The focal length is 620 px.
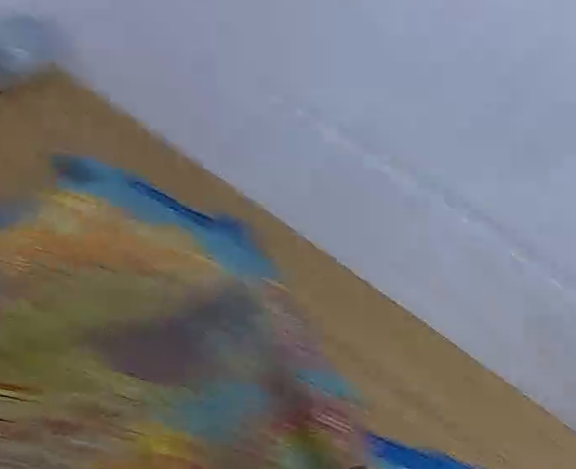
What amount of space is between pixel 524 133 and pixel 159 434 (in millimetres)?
555

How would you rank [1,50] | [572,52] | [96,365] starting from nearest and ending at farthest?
[96,365], [572,52], [1,50]

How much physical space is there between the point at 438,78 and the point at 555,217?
0.754 feet

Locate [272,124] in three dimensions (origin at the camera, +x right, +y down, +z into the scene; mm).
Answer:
(-23, -156, 886)

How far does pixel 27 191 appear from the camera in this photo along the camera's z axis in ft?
2.23

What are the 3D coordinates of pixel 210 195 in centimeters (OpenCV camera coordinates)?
(-11.0, -5.6, 88.3)

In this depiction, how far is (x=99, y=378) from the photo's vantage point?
461mm

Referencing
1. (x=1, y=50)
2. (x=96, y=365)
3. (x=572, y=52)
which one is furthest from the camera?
(x=1, y=50)

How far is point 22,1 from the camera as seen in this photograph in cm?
106.0

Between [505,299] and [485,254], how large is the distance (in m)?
0.07

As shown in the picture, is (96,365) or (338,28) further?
(338,28)

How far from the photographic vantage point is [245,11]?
870 mm

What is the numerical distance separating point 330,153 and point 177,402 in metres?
0.48

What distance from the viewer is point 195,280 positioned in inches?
25.35

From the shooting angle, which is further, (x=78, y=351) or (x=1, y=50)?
(x=1, y=50)

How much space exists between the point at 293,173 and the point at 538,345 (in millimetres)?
417

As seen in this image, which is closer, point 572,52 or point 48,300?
point 48,300

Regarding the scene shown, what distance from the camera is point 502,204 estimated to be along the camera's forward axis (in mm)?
764

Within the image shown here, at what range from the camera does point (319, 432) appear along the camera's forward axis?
1.618ft

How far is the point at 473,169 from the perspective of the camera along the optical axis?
770 millimetres

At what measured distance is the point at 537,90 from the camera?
0.71 meters

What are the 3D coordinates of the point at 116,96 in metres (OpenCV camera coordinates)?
(-0.290, -0.234, 1.009)

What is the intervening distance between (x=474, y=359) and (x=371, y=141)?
0.33 m
